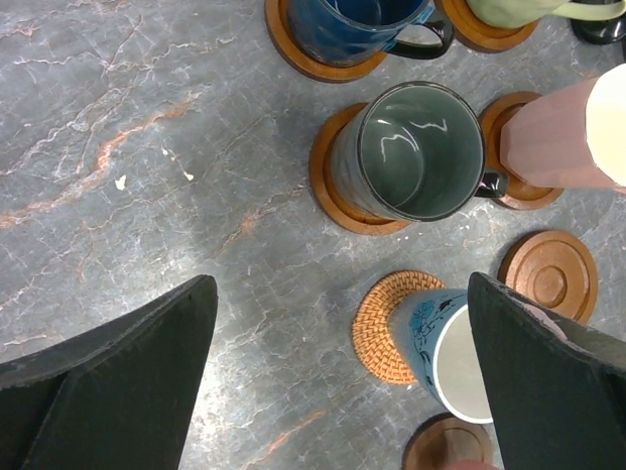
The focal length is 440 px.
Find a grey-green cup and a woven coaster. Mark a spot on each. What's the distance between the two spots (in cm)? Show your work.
Grey-green cup: at (416, 152), depth ≈ 36.2 cm
Woven coaster: at (380, 324), depth ≈ 37.0 cm
Gap in the image plane ≈ 14.7 cm
Depth gap = 37.0 - 36.2 = 0.8 cm
Total distance = sqrt(gap in the image plane^2 + depth gap^2) = sqrt(14.7^2 + 0.8^2) = 14.7 cm
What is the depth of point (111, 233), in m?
0.316
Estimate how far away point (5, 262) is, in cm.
29.8
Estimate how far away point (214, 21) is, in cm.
33.2
